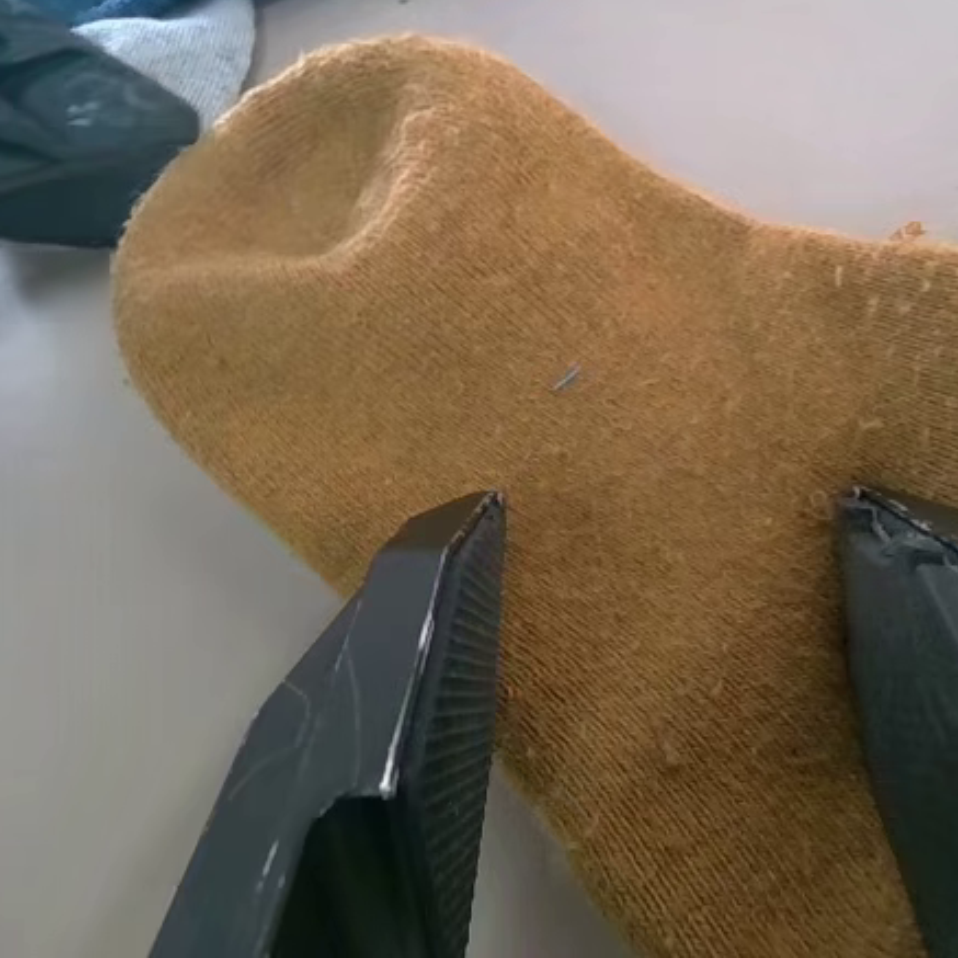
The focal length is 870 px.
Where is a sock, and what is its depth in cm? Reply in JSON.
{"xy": [404, 290], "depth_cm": 11.1}
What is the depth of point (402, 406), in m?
0.108
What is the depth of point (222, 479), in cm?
10.8
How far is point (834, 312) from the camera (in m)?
0.102
